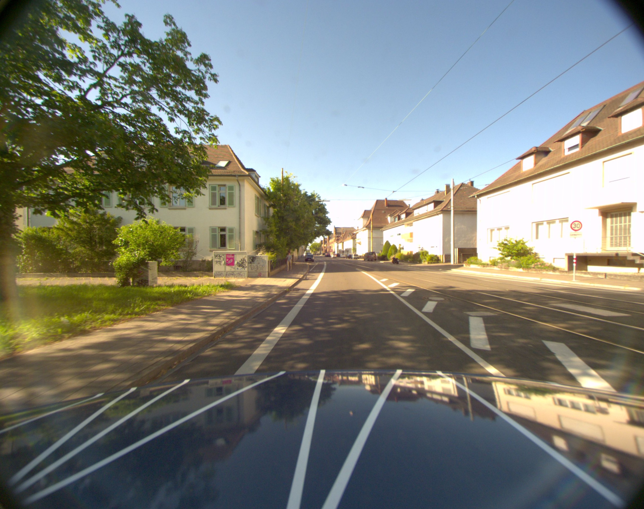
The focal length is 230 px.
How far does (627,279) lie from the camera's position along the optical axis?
37.2 ft

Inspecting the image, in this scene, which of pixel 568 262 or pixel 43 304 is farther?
pixel 568 262

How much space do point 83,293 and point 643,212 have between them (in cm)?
2675

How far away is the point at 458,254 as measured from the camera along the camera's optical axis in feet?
89.5

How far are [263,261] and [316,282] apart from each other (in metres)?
3.46

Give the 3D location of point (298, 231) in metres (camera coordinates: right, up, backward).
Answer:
(-2.63, 2.64, -23.75)

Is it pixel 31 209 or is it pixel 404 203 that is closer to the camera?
pixel 31 209

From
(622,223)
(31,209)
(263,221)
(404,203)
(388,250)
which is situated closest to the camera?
(31,209)

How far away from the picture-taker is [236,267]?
13.5 meters

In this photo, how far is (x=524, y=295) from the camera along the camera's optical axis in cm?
793

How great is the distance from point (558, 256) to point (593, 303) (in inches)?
526

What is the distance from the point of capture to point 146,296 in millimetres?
7680

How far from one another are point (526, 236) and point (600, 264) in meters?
5.23

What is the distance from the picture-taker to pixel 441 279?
12.2 meters

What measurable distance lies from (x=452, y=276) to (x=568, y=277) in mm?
6393

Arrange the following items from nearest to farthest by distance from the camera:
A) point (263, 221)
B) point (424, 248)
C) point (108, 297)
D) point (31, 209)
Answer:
point (31, 209) → point (108, 297) → point (263, 221) → point (424, 248)

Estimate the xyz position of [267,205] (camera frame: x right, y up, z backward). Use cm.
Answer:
(-629, 572, -2532)

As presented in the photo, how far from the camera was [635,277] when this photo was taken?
36.4 feet

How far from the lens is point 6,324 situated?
4.96m

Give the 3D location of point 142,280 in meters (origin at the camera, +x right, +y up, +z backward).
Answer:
(-7.55, -0.99, -9.47)

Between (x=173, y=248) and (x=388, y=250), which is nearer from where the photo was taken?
(x=173, y=248)

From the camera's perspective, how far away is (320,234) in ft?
106

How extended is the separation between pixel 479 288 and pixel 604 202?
12429 mm
